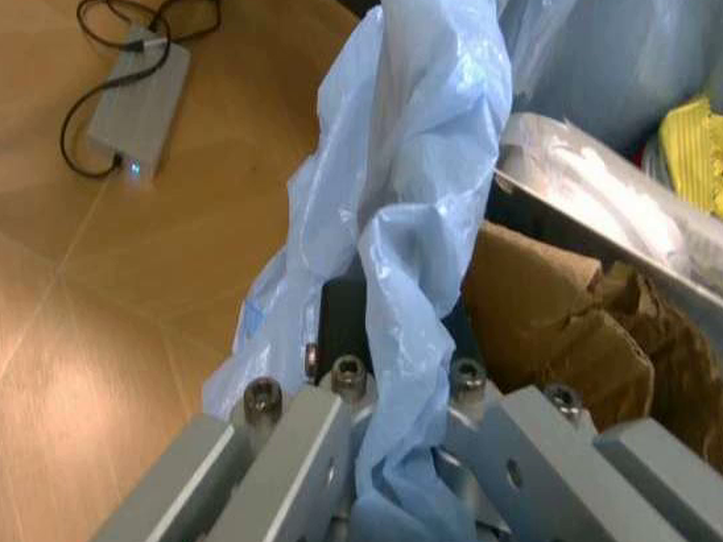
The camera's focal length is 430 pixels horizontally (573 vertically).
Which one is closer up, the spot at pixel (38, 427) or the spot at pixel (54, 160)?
The closer one is the spot at pixel (38, 427).
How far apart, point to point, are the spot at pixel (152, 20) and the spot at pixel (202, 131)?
They're about 24.8 centimetres apart.
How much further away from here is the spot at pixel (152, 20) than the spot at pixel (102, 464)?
The spot at pixel (152, 20) sits 27.7 centimetres further back.
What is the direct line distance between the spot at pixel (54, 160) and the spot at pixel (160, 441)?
Close to 48.3 centimetres.
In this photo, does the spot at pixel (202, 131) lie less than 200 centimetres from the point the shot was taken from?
yes
